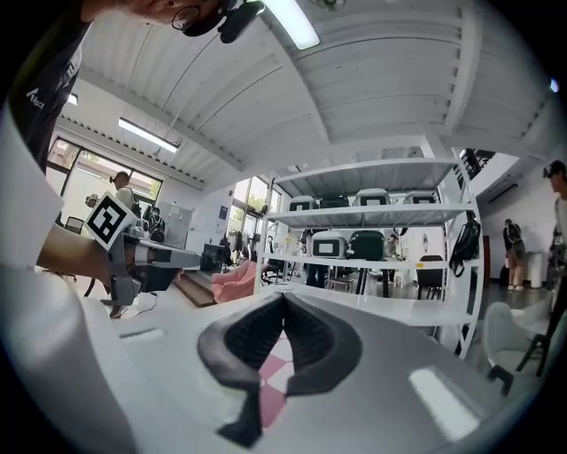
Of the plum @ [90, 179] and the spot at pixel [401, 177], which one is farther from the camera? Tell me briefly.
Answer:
I can't see the plum here.
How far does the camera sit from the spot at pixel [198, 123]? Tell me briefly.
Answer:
I'd estimate 1.7 m.
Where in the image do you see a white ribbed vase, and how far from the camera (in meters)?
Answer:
This image doesn't seem to have a white ribbed vase in it.
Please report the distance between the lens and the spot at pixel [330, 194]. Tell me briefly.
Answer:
Roughly 1.3 m from the viewpoint.
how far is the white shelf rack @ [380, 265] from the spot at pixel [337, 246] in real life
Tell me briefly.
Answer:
Estimated: 0.4 m.
